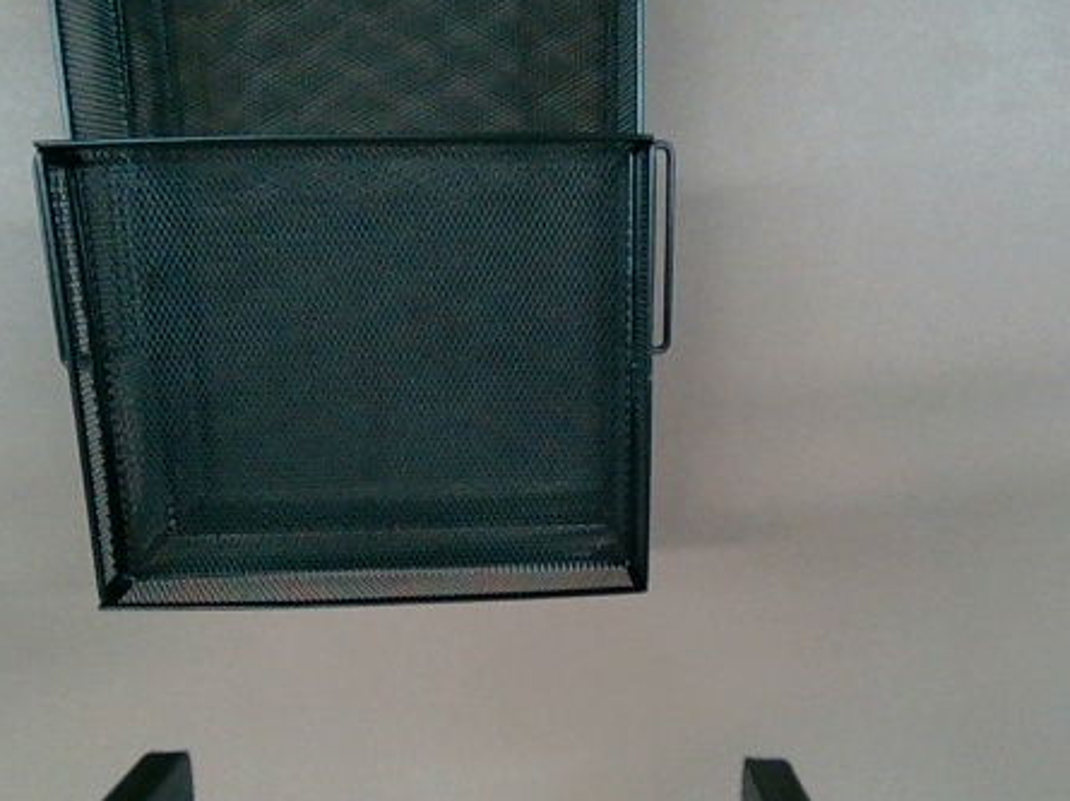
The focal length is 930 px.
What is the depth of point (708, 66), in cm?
51.4
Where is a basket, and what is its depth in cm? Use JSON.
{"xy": [352, 196], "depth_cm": 44.6}
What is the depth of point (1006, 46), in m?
0.520
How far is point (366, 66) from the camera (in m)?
0.503
